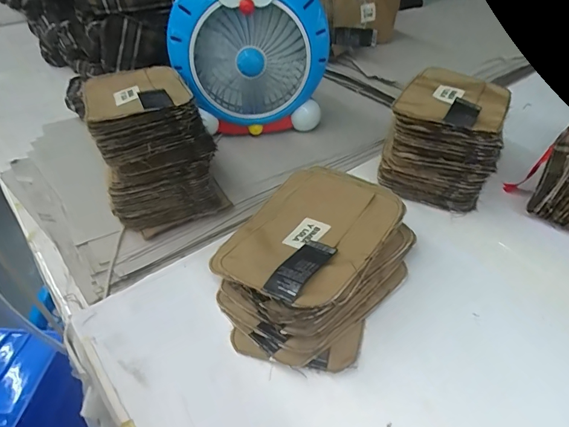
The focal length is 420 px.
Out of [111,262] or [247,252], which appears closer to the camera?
[247,252]

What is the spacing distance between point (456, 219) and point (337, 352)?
0.259 m

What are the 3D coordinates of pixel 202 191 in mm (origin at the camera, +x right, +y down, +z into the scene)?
(-108, -29, 554)

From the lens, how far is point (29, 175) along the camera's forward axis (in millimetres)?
649

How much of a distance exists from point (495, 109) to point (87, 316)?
0.554 meters

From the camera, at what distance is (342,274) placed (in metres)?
0.409

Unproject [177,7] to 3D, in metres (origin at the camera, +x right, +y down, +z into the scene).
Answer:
(-0.158, -0.305, 0.623)

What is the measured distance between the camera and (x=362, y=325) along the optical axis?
1.427 feet

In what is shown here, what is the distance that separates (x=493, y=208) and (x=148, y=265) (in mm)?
464

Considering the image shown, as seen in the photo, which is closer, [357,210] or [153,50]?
[357,210]

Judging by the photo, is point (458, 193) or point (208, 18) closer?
point (458, 193)

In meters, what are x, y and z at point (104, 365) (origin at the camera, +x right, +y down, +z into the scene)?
(-0.174, 0.147, 0.407)

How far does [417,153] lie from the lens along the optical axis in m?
0.525

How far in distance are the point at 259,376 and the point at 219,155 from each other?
46.6 cm

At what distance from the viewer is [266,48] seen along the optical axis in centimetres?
67.0

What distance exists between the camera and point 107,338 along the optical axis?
0.429 metres

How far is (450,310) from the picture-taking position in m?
0.449

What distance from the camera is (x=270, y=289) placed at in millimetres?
391

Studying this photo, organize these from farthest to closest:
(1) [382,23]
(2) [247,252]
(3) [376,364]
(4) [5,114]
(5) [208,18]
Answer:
(1) [382,23], (4) [5,114], (5) [208,18], (2) [247,252], (3) [376,364]

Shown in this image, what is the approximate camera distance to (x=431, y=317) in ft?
1.451

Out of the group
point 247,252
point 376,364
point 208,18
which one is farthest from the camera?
point 208,18

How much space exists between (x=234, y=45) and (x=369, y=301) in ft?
1.523

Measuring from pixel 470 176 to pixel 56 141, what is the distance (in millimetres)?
687
